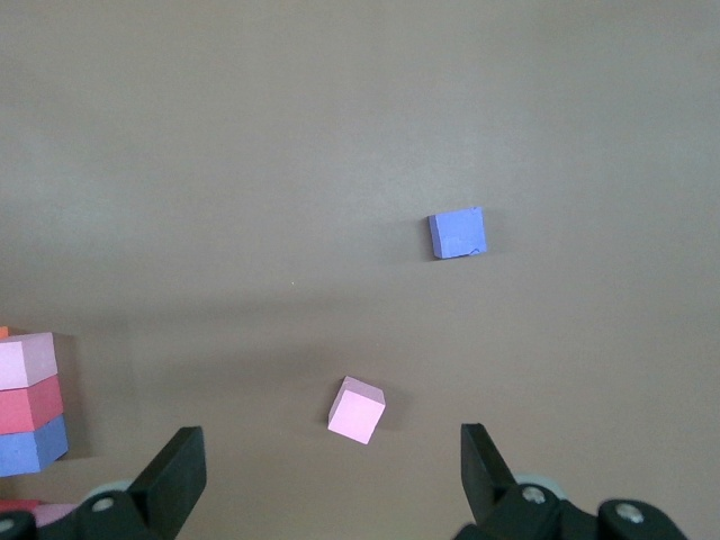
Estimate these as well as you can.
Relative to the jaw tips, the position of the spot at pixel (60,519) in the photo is lower.
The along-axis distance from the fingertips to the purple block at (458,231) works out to 41.2 cm.
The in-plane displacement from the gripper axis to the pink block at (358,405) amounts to 0.9 cm right and 16.8 cm down.
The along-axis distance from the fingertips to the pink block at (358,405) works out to 40.5 cm.
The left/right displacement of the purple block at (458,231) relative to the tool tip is 14.0 cm right.
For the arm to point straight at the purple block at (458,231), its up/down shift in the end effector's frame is 6.5 cm up.
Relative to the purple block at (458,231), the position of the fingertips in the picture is lower.
